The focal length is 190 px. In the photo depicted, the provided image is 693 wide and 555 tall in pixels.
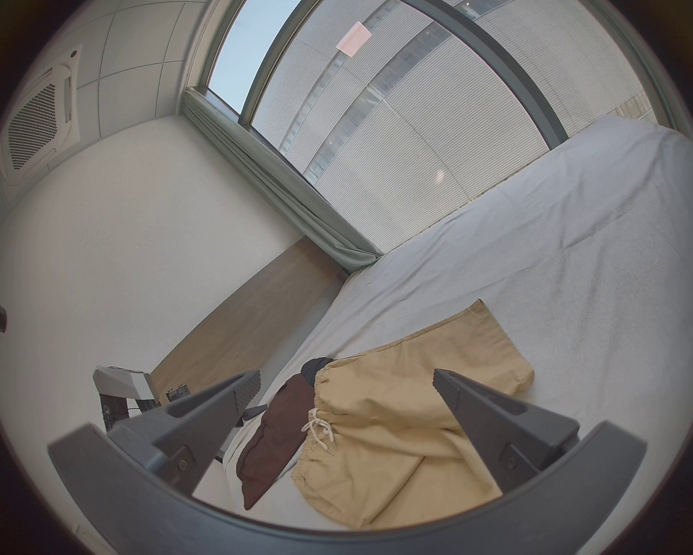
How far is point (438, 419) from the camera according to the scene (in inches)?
7.95

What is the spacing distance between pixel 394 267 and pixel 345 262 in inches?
19.55

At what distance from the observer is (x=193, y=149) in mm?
1114

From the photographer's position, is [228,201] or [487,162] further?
[228,201]

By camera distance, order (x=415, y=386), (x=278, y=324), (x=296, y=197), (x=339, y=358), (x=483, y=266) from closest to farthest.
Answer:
(x=415, y=386) → (x=483, y=266) → (x=339, y=358) → (x=278, y=324) → (x=296, y=197)

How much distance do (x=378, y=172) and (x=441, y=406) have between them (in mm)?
1203

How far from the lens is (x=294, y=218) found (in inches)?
51.11

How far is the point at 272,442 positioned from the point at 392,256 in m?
1.031

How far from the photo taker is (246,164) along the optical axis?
46.84 inches

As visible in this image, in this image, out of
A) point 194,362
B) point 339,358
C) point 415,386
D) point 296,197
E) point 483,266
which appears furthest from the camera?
point 296,197

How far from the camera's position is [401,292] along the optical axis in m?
0.669

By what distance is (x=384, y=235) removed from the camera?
4.214ft

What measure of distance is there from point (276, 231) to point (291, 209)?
19.9 centimetres

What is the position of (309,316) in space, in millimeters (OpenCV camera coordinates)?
(-229, 251, 1190)

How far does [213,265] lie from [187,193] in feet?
1.995

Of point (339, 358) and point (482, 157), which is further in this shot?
point (482, 157)

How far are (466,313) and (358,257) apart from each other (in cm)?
99.3

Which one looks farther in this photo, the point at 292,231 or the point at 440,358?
the point at 292,231

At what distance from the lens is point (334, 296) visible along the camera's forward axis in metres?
1.361

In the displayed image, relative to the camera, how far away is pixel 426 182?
3.186 feet

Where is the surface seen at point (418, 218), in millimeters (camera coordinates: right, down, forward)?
(472, -378, 1110)

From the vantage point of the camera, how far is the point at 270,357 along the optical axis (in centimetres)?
94.3

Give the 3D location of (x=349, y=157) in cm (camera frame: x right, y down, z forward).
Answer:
(3.3, -78.0, 109.2)
